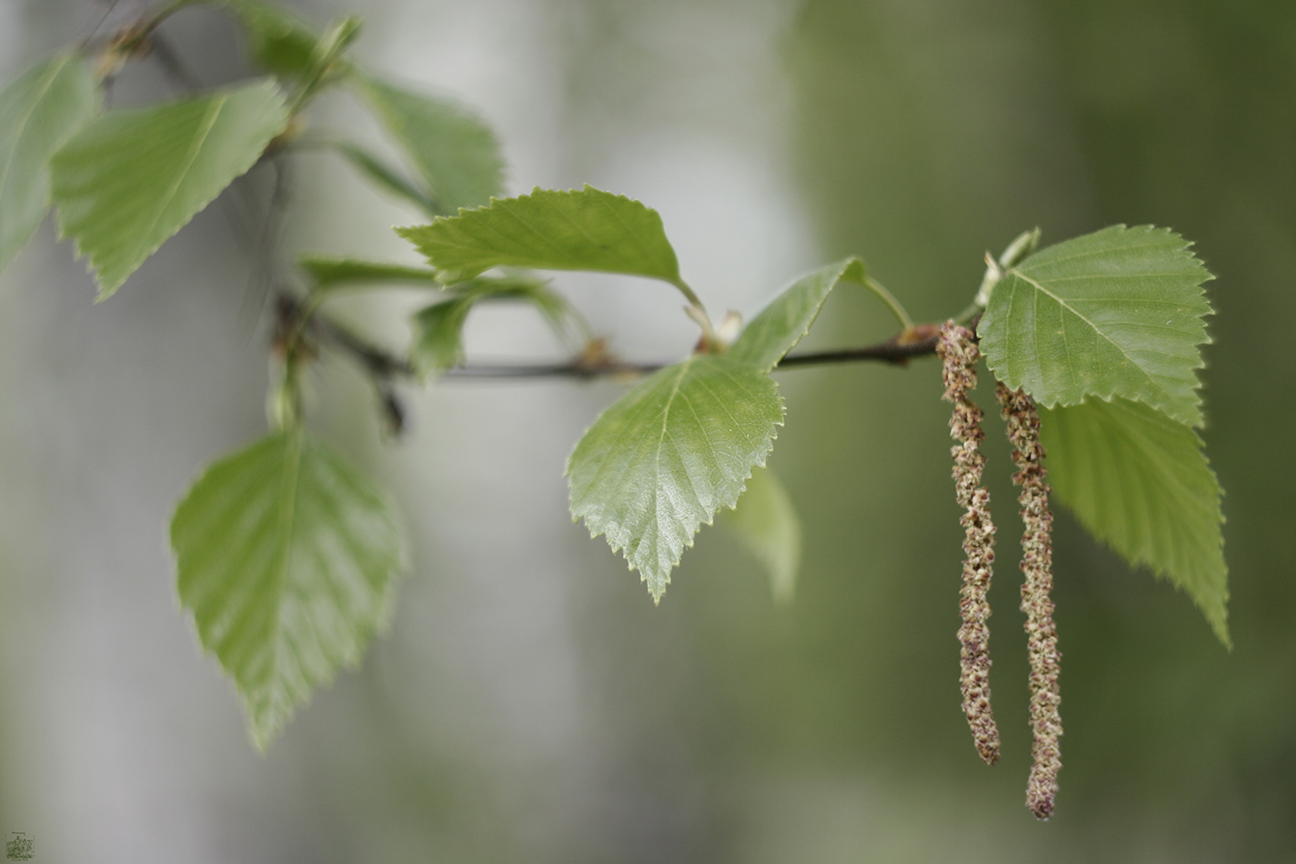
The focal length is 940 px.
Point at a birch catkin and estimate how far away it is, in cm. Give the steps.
Location: (1036, 596)
Endpoints: (1020, 390), (1048, 818)
Size in the image = √((1048 - 1020)² + (818 - 390)²) = 429 px
Physical size ≈ 5.6 cm
Distance = focal length · physical size / size in the image = 940 · 5.6 / 429 = 12.3 cm
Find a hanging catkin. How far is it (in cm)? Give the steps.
Location: (975, 535)
Endpoints: (951, 321), (987, 760)
Size in the image = √((987 - 951)² + (760 - 321)²) = 440 px
Physical size ≈ 5.6 cm
Distance = focal length · physical size / size in the image = 940 · 5.6 / 440 = 12.0 cm
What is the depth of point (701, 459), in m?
0.126
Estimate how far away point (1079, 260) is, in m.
0.130
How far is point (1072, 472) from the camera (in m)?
0.163
